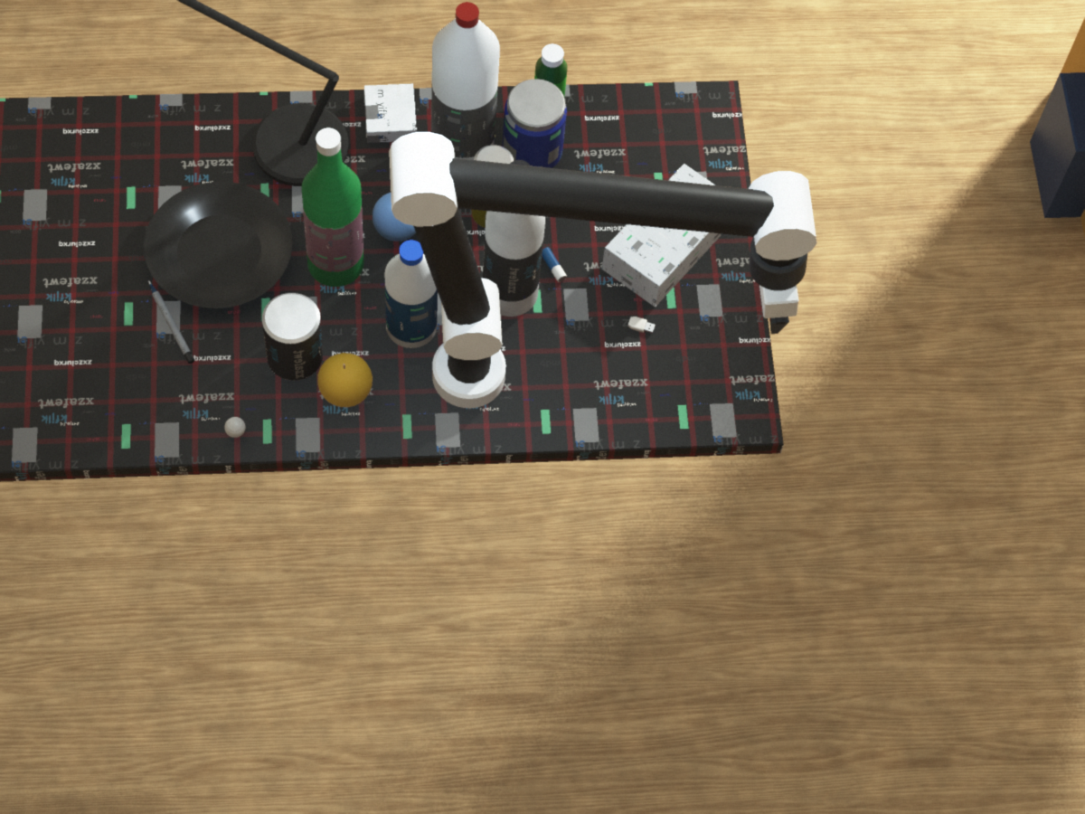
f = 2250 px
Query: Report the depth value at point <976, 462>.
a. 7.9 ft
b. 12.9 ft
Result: b
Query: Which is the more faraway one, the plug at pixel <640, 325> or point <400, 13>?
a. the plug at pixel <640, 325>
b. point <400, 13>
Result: b
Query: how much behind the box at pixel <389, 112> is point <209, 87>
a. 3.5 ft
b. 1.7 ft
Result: a
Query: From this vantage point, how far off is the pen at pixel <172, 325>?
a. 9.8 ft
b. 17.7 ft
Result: a
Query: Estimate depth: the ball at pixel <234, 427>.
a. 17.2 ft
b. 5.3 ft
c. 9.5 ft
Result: c
